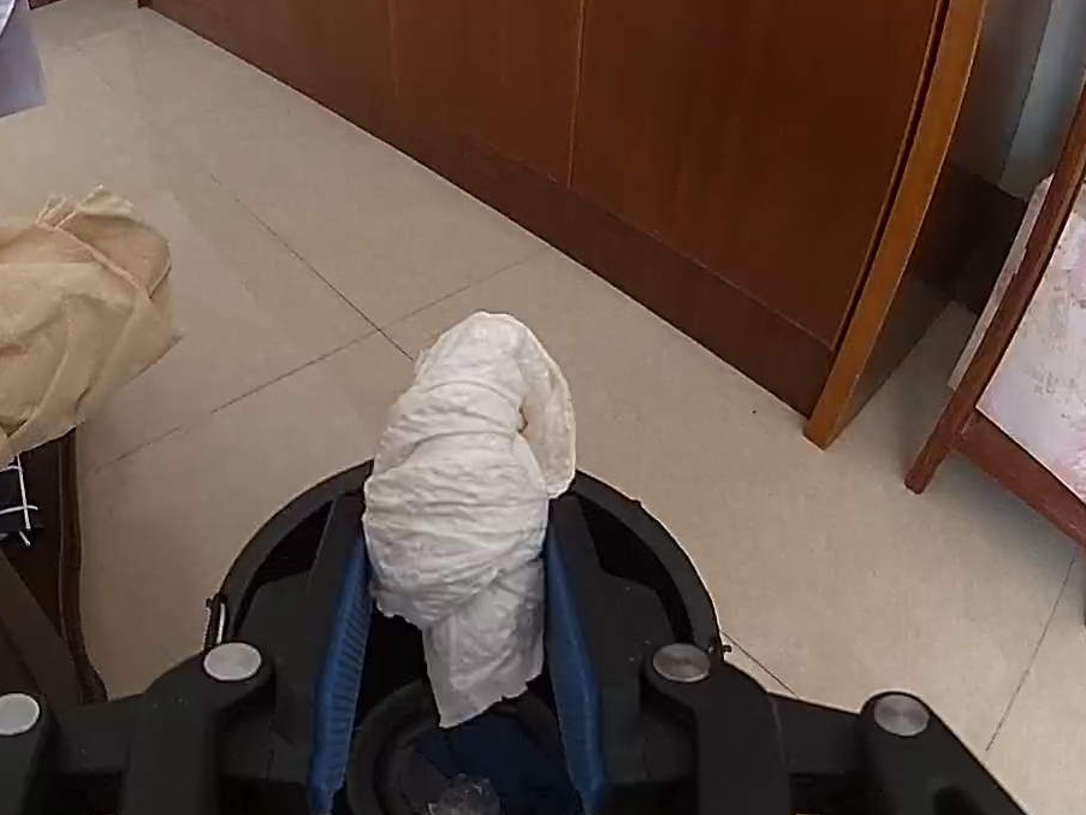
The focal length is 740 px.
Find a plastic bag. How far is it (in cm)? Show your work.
Location: (478, 442)
Edges: (365, 502), (544, 532)
Size in the image = √((544 − 365)² + (532 − 502)²) = 181 px
Physical size ≈ 2.7 cm
Depth = focal length × physical size / size in the image = 740 × 2.7 / 181 = 11.0 cm
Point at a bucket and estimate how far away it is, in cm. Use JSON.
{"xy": [391, 784], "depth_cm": 46.0}
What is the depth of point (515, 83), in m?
0.883
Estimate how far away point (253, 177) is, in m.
1.151
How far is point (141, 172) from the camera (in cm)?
118.2
